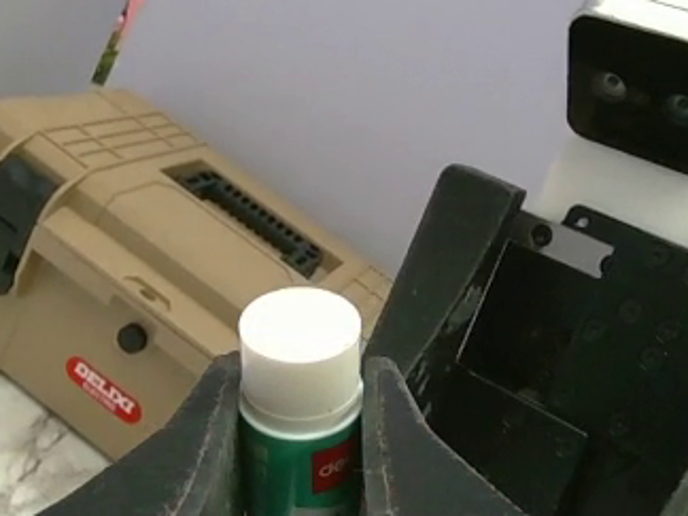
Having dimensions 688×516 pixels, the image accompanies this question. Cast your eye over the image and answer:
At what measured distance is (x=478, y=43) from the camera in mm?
774

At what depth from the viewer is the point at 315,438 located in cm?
10.3

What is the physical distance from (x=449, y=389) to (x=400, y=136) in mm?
625

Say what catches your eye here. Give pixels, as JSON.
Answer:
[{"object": "upright green glue stick", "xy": [298, 476]}]

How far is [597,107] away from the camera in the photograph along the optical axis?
0.212 m

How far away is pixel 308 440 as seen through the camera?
11.2cm

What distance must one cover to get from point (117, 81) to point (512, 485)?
0.812m

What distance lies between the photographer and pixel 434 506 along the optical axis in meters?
0.084

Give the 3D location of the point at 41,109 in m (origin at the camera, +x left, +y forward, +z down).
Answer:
(0.255, 0.702, -0.125)

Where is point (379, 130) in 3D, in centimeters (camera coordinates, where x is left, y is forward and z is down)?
(-3.5, 82.8, -12.6)

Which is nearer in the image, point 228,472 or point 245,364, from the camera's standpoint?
point 228,472

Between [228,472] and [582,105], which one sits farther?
[582,105]

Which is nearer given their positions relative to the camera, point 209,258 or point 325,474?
point 325,474

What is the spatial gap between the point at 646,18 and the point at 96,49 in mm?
798

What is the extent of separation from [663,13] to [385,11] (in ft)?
2.082

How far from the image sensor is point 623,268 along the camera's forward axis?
198 mm

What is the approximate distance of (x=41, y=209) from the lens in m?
0.636

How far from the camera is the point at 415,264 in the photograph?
20.8 centimetres
